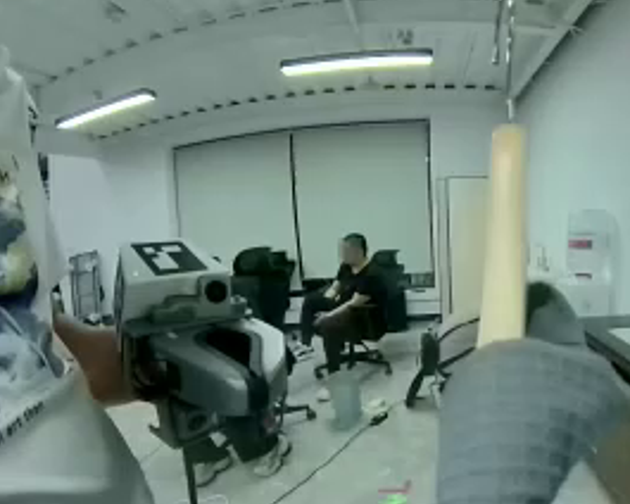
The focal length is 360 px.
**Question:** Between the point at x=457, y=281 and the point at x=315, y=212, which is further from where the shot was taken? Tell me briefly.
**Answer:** The point at x=315, y=212 is the more distant one.

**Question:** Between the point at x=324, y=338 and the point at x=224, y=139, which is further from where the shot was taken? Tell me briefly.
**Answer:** The point at x=224, y=139 is the more distant one.

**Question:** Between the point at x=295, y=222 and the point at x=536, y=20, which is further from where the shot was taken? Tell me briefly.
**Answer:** The point at x=295, y=222 is the more distant one.

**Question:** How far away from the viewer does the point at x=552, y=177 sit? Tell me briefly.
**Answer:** It's 9.0 ft away.

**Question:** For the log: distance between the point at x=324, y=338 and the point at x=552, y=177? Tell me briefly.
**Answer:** Around 7.9 ft, point to point.

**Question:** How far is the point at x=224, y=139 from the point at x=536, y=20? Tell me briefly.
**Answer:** Roughly 13.6 ft in a straight line.

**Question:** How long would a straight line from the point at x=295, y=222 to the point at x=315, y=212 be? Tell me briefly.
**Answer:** Estimated: 0.9 ft.

